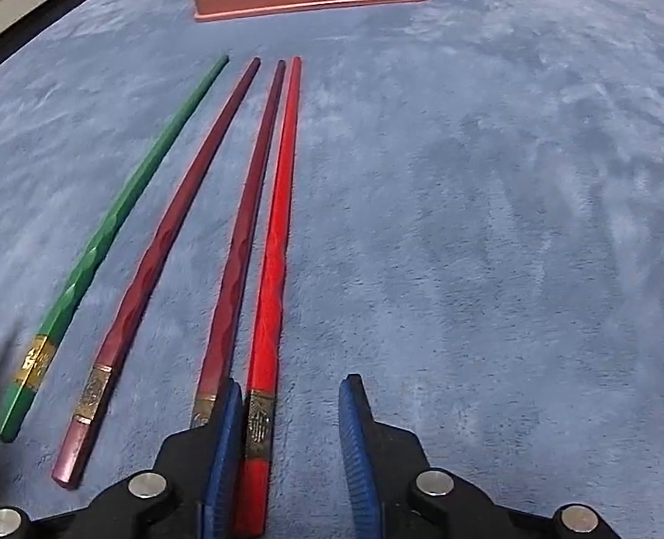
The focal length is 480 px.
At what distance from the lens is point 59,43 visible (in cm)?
36.9

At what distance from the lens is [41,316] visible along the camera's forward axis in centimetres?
15.5

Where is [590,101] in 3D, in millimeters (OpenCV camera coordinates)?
(134, -85, 210)

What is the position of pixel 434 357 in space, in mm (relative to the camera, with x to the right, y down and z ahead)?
(29, 25, 134)

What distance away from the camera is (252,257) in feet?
0.537

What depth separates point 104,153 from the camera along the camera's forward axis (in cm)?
21.9

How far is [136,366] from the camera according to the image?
0.140 metres

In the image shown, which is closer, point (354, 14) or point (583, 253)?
point (583, 253)

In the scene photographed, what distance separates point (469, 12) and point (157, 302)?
28.1cm

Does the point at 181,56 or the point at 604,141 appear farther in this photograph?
the point at 181,56

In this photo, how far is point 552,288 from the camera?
5.65 inches

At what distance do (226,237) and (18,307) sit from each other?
0.089 meters

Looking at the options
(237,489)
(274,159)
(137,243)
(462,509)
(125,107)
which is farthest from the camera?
(125,107)

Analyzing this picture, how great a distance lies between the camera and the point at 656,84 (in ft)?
0.728

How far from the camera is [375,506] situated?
7.4 centimetres

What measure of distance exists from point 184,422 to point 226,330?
0.030m

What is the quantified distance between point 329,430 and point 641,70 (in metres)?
0.277

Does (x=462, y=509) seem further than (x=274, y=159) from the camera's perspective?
No

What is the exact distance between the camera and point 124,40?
0.329 meters

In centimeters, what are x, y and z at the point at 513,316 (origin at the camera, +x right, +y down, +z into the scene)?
(5.6, 1.4, 13.9)

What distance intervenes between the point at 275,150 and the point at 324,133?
2.3 centimetres

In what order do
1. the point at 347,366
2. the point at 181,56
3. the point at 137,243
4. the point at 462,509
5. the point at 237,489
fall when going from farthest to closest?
the point at 181,56 > the point at 137,243 > the point at 347,366 > the point at 237,489 > the point at 462,509

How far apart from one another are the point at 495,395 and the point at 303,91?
175 millimetres
